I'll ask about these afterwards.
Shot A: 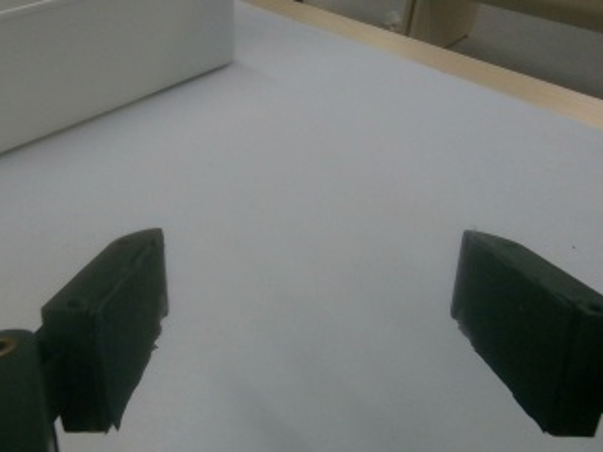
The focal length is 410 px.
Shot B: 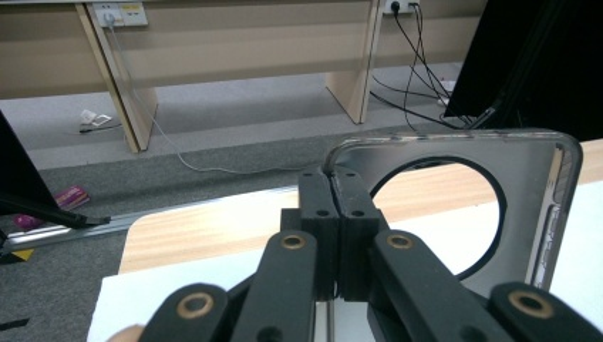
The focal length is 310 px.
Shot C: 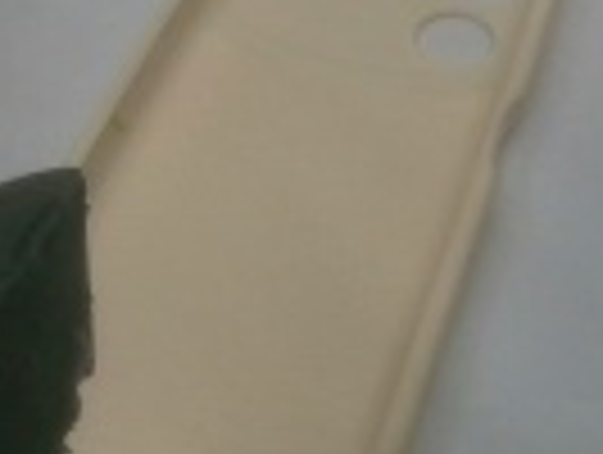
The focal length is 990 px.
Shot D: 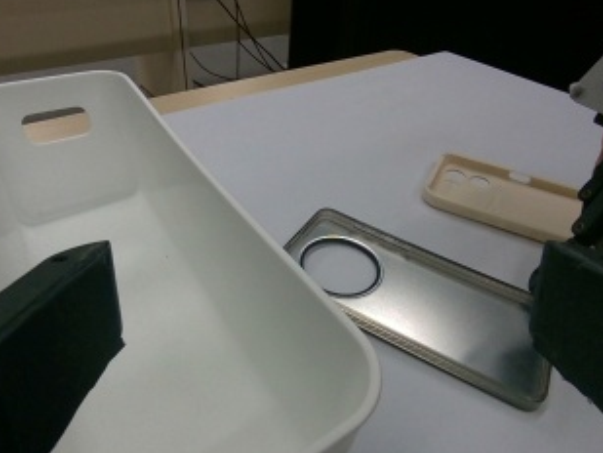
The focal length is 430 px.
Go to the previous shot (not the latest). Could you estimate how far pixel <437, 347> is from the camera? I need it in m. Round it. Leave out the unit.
0.18
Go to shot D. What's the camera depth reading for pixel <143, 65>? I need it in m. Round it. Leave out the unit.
2.03
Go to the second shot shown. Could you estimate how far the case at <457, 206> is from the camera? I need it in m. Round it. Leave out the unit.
0.39
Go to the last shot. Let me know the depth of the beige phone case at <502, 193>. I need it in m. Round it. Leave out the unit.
0.37
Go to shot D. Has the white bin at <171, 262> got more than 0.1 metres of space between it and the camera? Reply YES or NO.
YES.
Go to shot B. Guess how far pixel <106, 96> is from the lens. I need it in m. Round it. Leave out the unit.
2.07
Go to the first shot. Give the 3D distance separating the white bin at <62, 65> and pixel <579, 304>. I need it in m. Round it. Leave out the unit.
0.34
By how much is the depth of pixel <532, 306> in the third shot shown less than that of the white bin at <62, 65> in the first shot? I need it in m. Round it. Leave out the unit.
0.10
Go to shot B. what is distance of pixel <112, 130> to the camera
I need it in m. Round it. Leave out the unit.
1.76
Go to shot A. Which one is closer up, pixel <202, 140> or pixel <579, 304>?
pixel <579, 304>
